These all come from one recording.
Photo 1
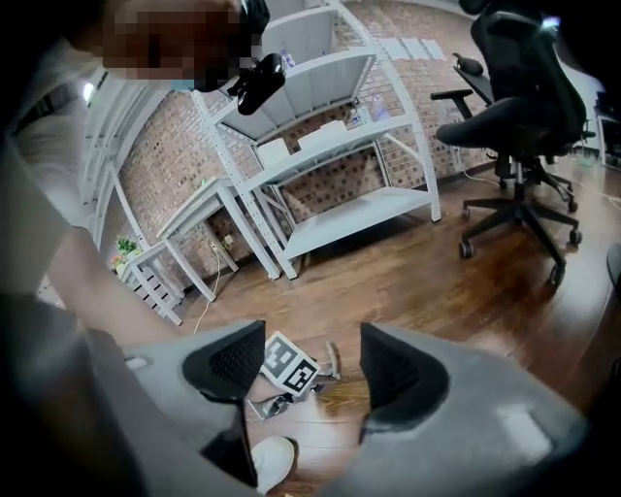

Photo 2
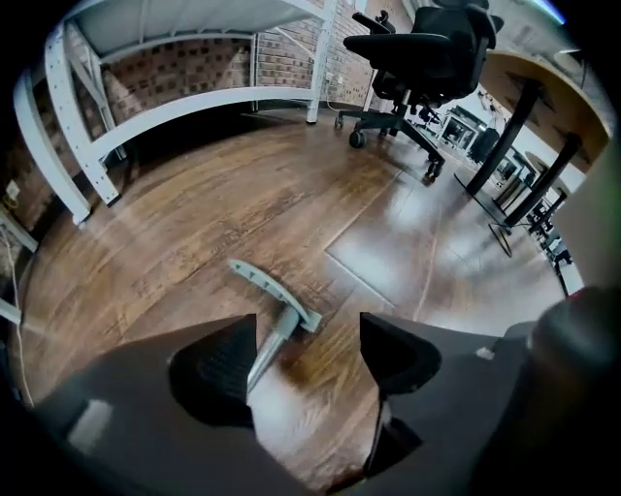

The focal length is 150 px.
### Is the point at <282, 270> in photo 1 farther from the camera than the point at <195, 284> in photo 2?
Yes

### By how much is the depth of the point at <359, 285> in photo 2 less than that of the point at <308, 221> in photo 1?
102.9 centimeters

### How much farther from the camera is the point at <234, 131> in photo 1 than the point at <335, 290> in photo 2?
56.8 centimeters

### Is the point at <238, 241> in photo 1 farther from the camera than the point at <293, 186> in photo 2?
Yes

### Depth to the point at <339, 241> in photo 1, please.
106.3 centimeters

